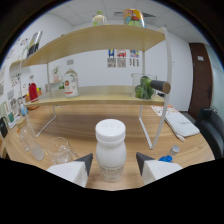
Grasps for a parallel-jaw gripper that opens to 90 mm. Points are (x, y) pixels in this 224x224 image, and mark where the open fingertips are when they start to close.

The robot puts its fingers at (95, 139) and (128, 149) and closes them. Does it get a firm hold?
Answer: Yes

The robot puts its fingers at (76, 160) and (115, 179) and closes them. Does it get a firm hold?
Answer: No

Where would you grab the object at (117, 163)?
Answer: [[88, 145], [132, 145]]

